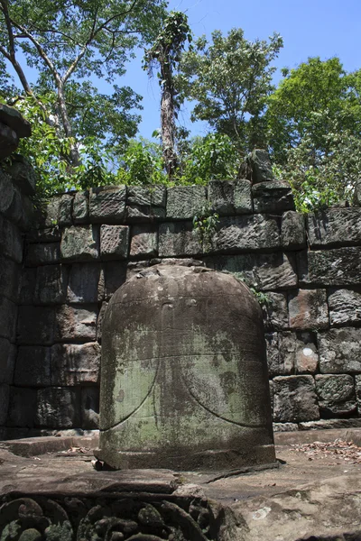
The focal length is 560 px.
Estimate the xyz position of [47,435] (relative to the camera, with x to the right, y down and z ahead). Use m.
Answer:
(-1.66, 2.05, 6.97)

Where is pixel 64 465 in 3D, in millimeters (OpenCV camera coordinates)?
(-836, 1409, 4031)

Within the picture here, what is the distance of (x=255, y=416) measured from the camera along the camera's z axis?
3.51 m

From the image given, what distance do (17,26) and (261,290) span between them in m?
10.8

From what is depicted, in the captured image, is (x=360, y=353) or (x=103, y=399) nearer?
(x=103, y=399)

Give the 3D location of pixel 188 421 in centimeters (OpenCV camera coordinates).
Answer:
(5, 90, 333)

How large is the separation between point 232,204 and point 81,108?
1103 centimetres

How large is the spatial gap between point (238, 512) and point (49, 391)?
5219mm

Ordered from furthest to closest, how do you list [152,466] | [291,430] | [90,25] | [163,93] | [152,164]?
1. [90,25]
2. [163,93]
3. [152,164]
4. [291,430]
5. [152,466]

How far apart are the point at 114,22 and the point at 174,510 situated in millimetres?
15539

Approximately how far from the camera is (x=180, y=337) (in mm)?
3484

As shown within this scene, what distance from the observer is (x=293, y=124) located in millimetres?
21062

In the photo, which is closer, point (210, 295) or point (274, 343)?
point (210, 295)

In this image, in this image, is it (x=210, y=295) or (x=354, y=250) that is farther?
(x=354, y=250)

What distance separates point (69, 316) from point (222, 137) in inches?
147

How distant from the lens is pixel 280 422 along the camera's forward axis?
6.54 metres

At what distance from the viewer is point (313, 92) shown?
21266mm

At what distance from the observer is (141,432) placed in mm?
3387

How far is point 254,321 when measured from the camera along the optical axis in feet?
12.4

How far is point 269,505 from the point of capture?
2.37 meters

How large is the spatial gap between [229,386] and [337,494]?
1.12 metres

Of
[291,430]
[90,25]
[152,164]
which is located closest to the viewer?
[291,430]

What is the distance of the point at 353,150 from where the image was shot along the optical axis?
1666cm
